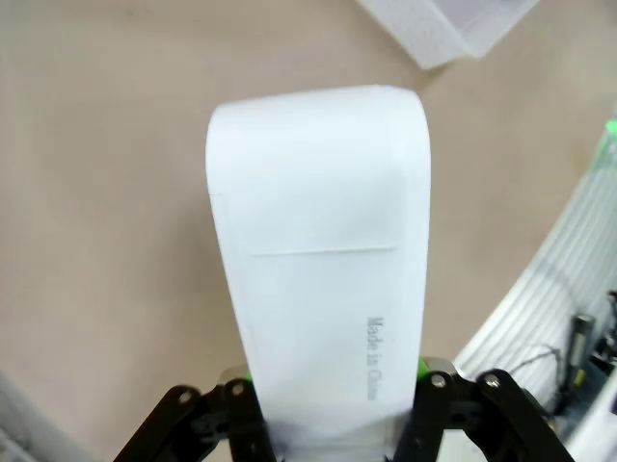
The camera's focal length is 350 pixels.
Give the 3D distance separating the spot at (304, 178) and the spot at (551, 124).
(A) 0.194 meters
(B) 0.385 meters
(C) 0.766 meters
B
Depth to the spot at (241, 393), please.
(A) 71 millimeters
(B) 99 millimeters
B
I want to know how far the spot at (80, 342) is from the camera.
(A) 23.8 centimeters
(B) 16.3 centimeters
A
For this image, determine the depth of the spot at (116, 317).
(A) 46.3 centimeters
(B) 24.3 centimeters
B
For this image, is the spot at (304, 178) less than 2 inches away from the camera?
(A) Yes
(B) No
B
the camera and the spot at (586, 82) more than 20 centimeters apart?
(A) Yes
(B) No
A
